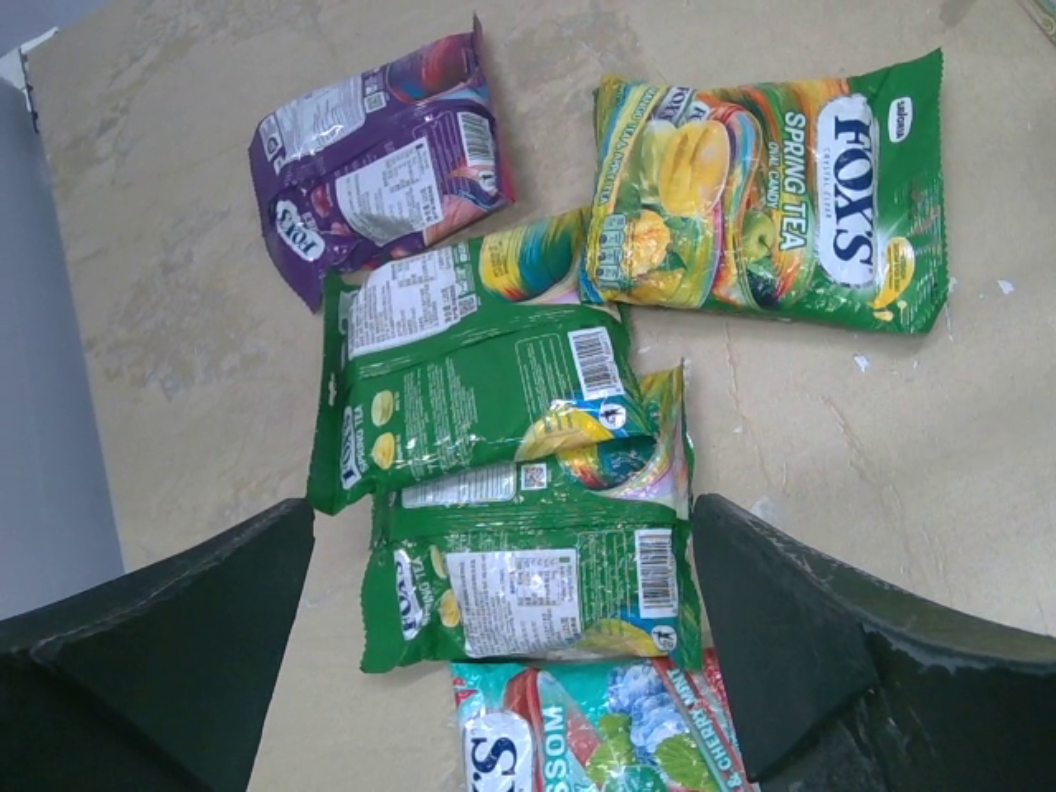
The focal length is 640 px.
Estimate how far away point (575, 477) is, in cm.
28.6
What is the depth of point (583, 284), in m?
0.305
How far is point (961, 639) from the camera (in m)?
0.066
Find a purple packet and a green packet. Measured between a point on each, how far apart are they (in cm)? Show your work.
Purple packet: at (380, 164), depth ~ 34.9 cm
Green packet: at (768, 198), depth ~ 29.1 cm
Offset across the image ~ 19.4 cm
Depth offset = 34.9 - 29.1 = 5.8 cm
Straight-line distance = sqrt(offset across the image**2 + depth offset**2) = sqrt(19.4**2 + 5.8**2) = 20.2 cm
